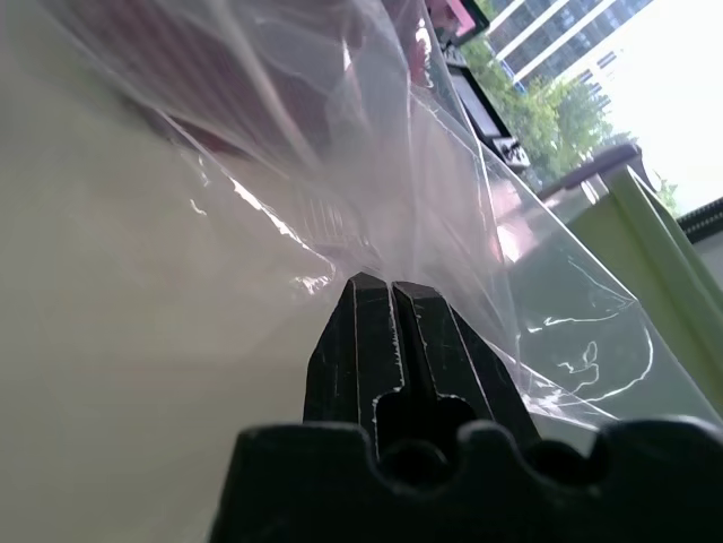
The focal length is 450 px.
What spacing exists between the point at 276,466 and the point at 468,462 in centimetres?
2.3

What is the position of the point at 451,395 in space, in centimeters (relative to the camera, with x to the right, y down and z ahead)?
(1.4, 1.8, 6.4)

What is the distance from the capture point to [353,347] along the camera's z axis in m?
0.07

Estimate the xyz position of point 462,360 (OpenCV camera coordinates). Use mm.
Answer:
(16, 14, 69)

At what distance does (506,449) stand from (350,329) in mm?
30

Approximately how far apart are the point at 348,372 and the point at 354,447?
14 mm

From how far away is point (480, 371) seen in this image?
69 millimetres

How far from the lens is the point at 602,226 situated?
0.812ft

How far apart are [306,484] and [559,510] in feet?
0.09

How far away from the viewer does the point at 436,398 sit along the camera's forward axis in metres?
0.06

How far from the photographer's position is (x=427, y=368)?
68 millimetres

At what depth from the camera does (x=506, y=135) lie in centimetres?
53.2

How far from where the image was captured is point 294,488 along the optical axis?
48 mm

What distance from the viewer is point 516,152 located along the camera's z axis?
0.52 metres

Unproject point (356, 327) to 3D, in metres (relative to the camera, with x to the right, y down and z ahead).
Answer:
(0.000, 0.010, 0.074)

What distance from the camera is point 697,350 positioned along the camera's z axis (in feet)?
0.68
